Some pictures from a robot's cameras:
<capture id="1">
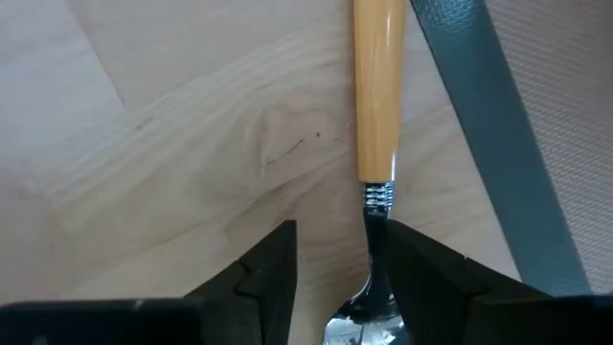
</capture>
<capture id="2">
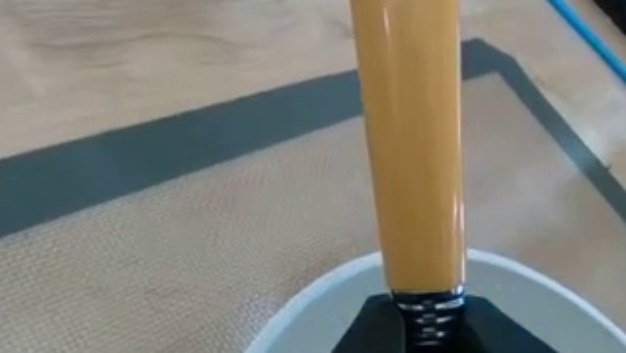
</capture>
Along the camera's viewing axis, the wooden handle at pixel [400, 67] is four inches out.
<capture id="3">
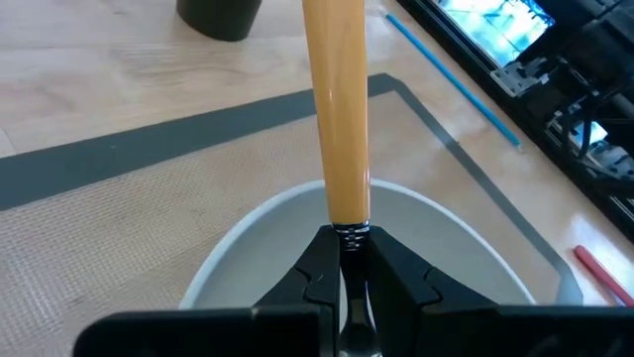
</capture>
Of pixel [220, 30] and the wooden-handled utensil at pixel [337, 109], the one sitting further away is pixel [220, 30].
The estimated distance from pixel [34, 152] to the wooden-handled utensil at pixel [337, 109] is six inches.
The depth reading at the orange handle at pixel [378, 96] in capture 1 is four inches.
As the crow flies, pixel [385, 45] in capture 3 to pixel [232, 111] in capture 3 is eleven inches.
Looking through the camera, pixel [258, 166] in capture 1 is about four inches away.
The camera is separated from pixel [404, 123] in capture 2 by four inches.
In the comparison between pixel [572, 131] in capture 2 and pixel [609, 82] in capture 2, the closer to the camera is pixel [572, 131] in capture 2.
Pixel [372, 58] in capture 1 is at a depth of four inches.
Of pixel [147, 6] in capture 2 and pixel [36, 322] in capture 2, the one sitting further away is pixel [147, 6] in capture 2.
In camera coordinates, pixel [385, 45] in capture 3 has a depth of sixteen inches.
